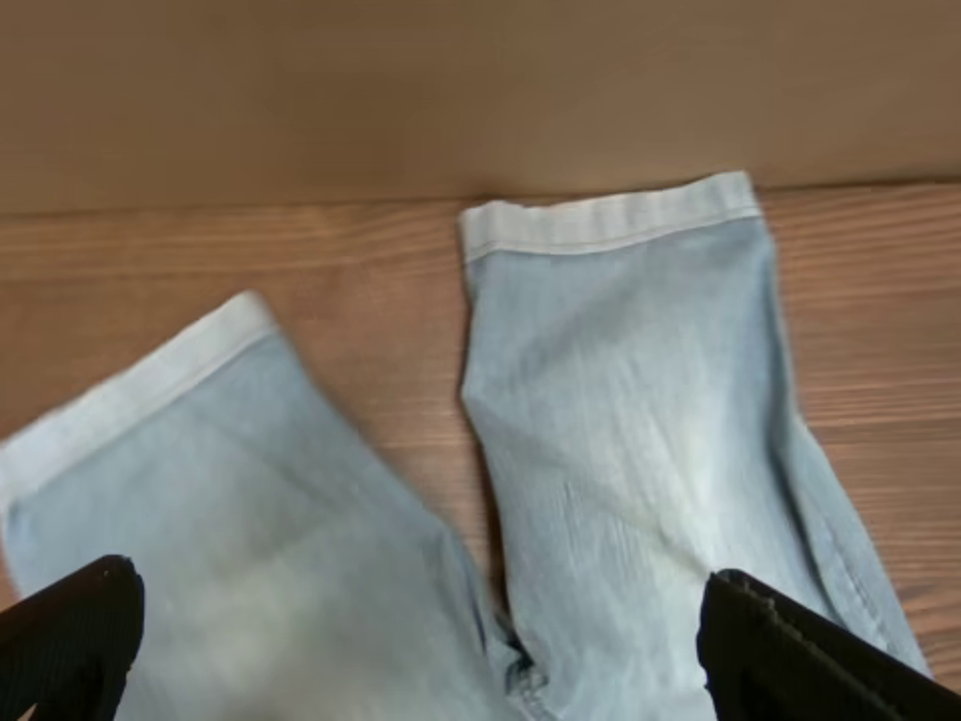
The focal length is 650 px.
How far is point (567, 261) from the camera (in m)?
0.430
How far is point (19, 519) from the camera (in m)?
0.392
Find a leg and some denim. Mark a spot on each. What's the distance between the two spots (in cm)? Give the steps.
Leg: pixel (665, 481), depth ≈ 39.3 cm
Denim: pixel (203, 471), depth ≈ 39.8 cm
Difference across the image ≈ 28.2 cm
Depth difference = 39.8 − 39.3 = 0.5 cm
Distance = √(difference across the image² + depth difference²) = √(28.2² + 0.5²) = 28.2 cm
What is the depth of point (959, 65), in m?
0.312
